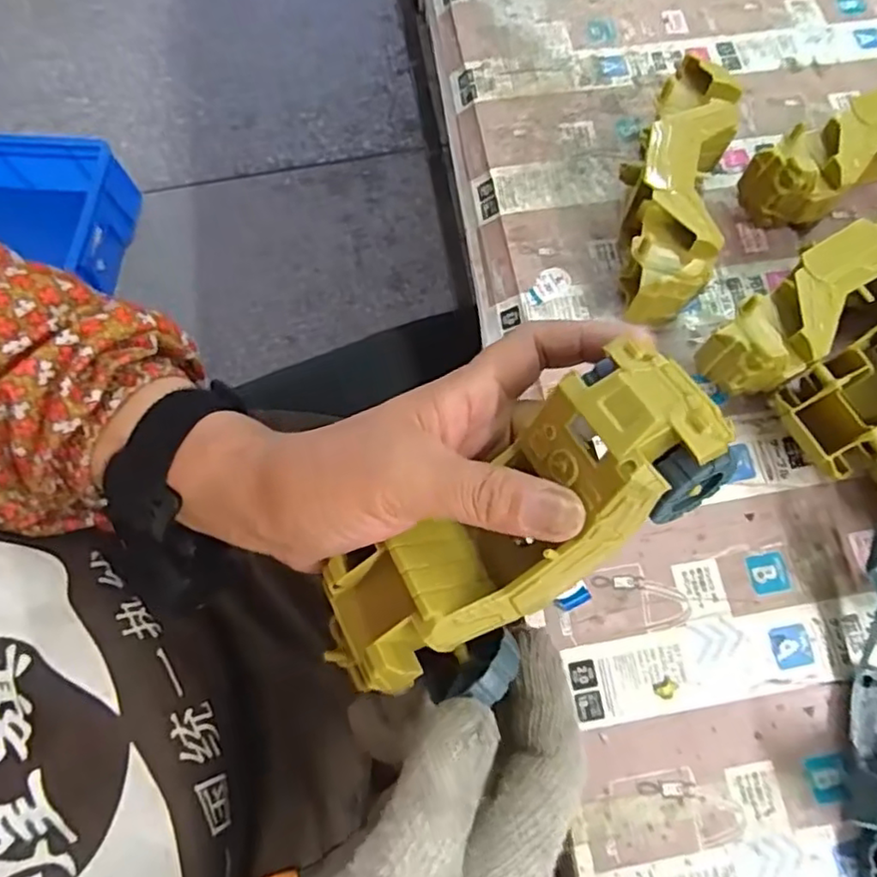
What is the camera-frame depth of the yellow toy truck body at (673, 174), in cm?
37.3
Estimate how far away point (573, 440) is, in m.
0.217
